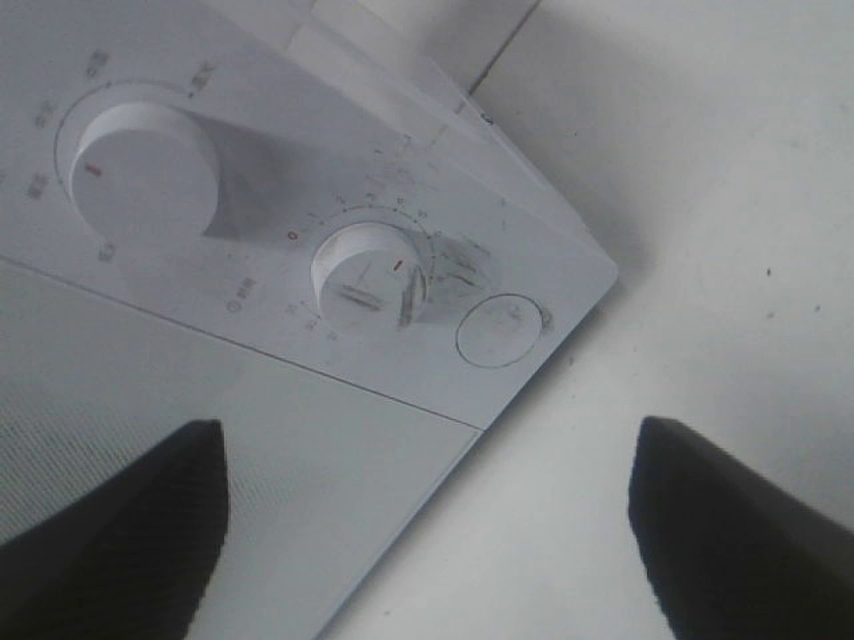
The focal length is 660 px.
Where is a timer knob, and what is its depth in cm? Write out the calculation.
Pixel: (368, 280)
Edge pixels: (350, 225), (386, 334)
Size in pixels = sqrt((386 - 350)^2 + (334 - 225)^2) = 115 px
Actual size ≈ 3.9 cm
Depth = focal length * actual size / size in pixels = 660 * 3.9 / 115 = 22.4 cm
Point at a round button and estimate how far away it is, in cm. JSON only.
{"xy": [502, 327], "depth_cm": 26.2}
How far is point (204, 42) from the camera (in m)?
0.181
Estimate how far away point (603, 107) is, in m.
0.351
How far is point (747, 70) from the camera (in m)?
0.282
